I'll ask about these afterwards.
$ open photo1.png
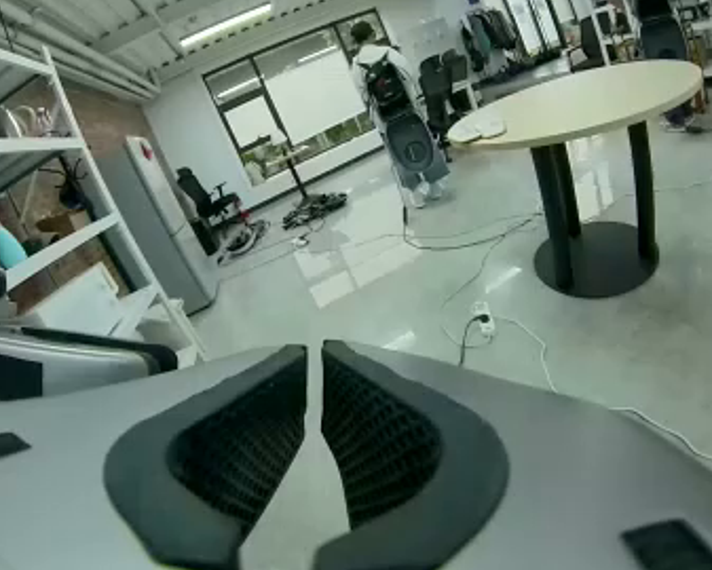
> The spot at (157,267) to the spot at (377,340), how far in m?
1.79 m
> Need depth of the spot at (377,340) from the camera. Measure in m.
1.57 m
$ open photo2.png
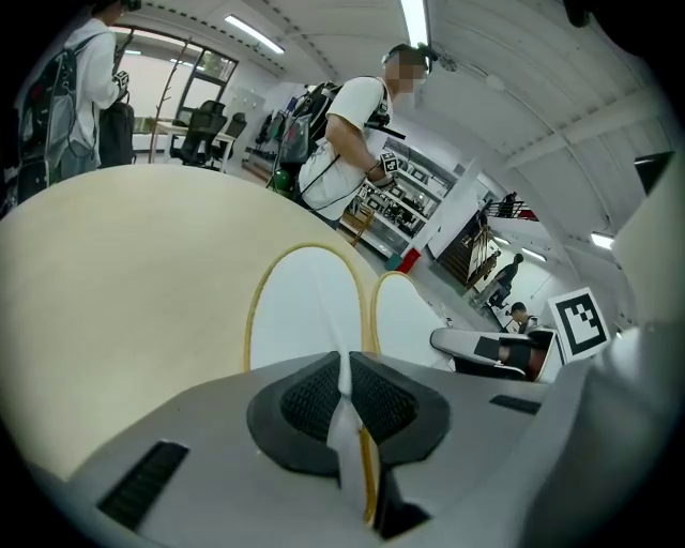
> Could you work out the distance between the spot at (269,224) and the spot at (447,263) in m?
5.64 m
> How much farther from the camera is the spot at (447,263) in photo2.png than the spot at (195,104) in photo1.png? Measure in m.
0.70 m
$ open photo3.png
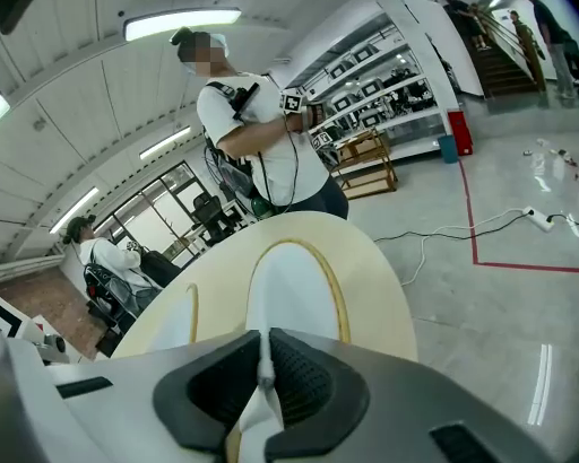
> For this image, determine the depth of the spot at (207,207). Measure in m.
2.45 m
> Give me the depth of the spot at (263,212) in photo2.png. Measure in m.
0.40 m
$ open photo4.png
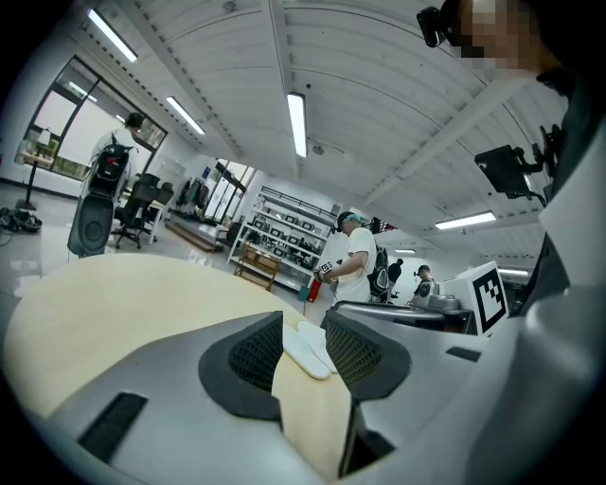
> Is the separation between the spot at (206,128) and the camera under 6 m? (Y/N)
Y
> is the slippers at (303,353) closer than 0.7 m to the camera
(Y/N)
Y
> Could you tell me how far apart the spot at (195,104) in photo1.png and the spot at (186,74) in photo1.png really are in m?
0.52 m
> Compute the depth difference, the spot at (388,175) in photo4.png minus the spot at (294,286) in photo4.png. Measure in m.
-0.84 m
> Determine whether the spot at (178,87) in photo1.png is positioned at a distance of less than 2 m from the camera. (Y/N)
N
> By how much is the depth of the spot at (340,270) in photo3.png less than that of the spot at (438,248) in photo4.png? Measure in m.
3.35 m
